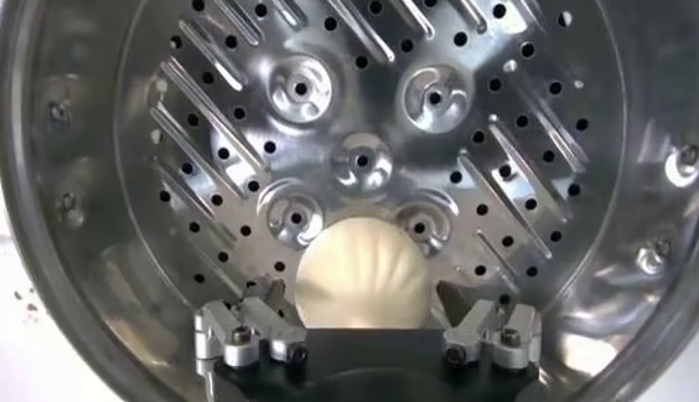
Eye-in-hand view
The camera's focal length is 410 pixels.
Give the 3D distance separating the surface at (260, 218) and the surface at (6, 350).
Answer: 42.7 cm
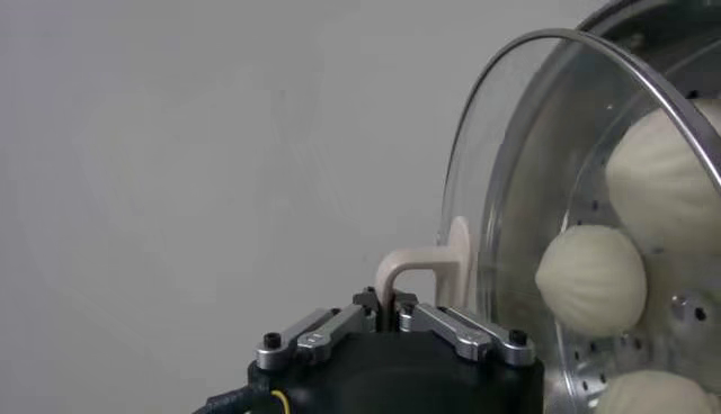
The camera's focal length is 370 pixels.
Give the 3D distance separating the surface at (551, 284) and the surface at (357, 236).
Answer: 31.7 cm
